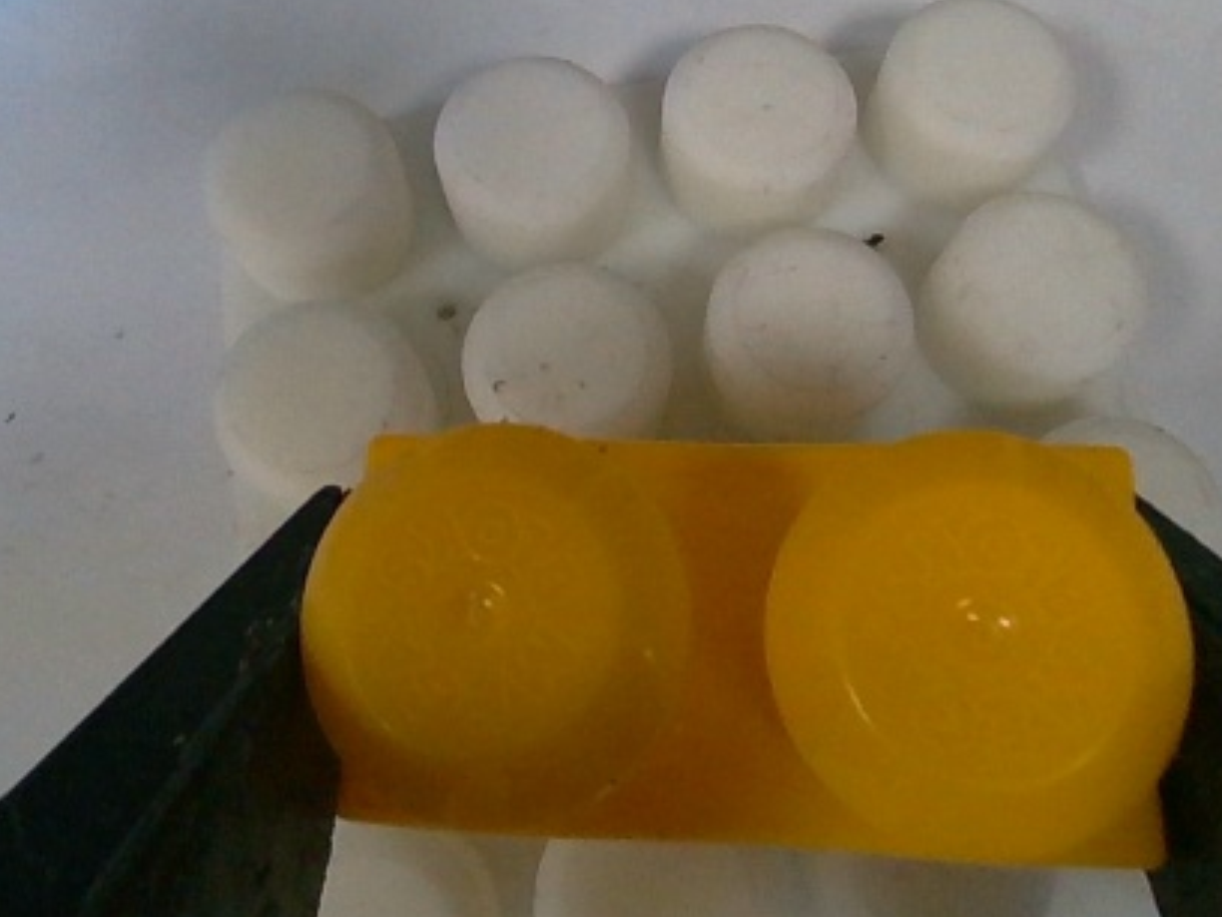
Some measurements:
Width across the yellow block, please. (in centimetres) 2.8 centimetres.
Measure the yellow block for me, longest side. (in centimetres) 5.6 centimetres.
Quick one: depth of the yellow block? (in centimetres) 7.3 centimetres.
